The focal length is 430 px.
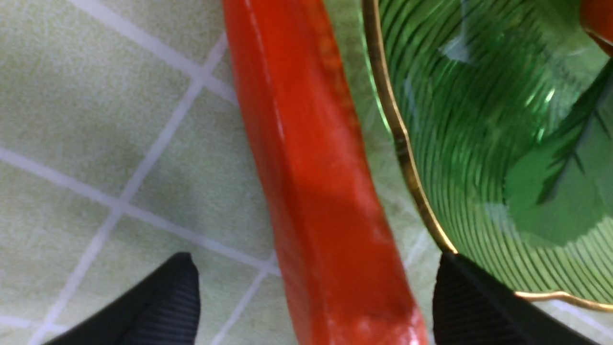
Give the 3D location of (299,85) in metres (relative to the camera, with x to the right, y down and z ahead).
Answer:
(-0.002, -0.021, 0.095)

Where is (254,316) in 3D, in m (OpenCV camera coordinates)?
(-0.018, 0.045, 0.142)

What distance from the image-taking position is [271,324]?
14.6 cm

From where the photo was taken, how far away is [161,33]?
0.102 metres

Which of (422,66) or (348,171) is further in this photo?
(422,66)

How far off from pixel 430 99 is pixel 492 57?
2.4cm

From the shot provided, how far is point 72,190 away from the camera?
0.108 metres

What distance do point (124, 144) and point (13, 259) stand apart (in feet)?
0.130

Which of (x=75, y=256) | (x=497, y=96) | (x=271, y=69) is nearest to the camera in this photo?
(x=271, y=69)

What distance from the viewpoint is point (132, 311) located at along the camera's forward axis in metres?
0.084

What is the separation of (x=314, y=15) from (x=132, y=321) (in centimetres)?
7.3

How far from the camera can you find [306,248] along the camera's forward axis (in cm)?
10.9

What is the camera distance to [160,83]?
0.350ft

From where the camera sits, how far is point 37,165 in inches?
4.05

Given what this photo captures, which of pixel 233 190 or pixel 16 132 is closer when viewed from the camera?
pixel 16 132

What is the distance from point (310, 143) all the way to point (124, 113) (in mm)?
46

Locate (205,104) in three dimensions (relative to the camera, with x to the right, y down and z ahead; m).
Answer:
(-0.027, -0.019, 0.112)

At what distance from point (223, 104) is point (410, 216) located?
0.076m

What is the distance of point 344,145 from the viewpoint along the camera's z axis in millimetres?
104

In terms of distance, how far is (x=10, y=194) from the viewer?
0.103m

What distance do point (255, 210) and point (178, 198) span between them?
2.2cm

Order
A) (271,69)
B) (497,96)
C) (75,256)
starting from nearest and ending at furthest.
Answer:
(271,69) < (75,256) < (497,96)
